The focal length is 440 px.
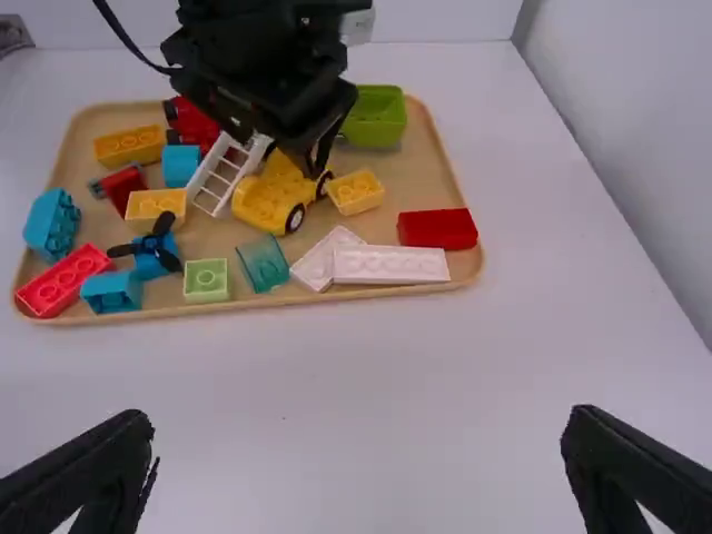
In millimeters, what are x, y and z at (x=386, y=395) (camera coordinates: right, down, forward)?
(21, 90, 317)

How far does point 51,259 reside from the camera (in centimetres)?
34.8

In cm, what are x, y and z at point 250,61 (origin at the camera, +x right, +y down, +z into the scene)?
(-6.1, -12.1, 24.9)

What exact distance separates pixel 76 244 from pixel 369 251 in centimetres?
25.1

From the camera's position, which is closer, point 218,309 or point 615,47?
point 218,309

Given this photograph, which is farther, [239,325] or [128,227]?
[128,227]

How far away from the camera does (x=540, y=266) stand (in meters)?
0.395

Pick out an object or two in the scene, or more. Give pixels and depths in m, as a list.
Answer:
- red brick (436, 228): 0.380 m

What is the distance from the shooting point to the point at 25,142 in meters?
0.443

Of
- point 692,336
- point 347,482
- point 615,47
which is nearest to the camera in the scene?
point 347,482

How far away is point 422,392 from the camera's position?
0.320 metres

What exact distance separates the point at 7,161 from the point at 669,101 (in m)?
0.641

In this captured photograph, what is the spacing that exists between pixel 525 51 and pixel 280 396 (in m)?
0.601

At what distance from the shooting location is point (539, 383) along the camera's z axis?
0.330 meters

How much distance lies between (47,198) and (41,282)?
0.242ft

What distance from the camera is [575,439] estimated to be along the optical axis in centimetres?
9.0

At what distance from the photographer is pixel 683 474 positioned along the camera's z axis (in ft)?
0.204

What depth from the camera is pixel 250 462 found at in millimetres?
286
